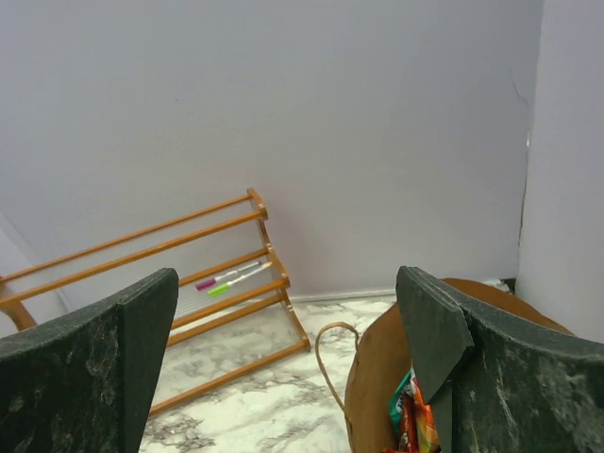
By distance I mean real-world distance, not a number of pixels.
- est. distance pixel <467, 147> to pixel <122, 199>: 72.1 cm
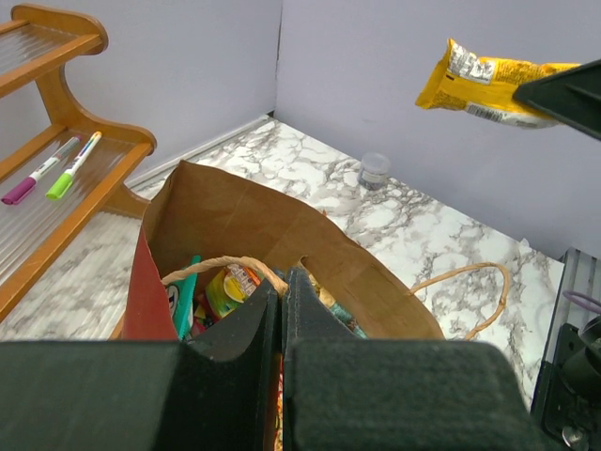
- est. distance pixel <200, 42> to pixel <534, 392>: 77.6 cm
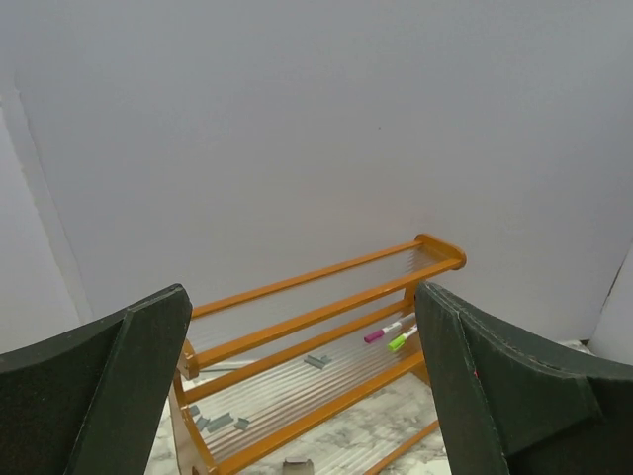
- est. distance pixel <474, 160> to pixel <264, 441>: 57.9 cm
